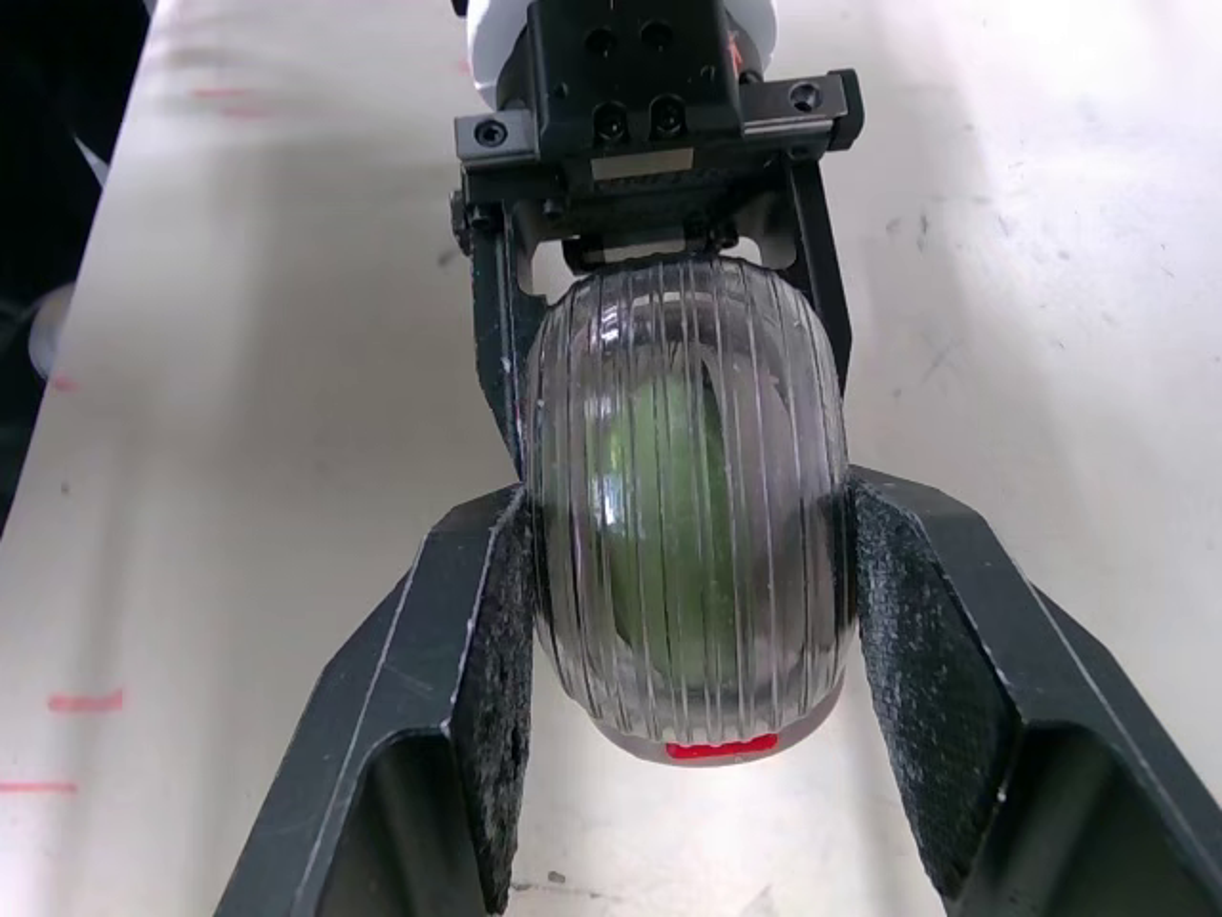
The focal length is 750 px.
the green soap overall length (cm) = 3.5
width (the green soap) (cm) = 1.5
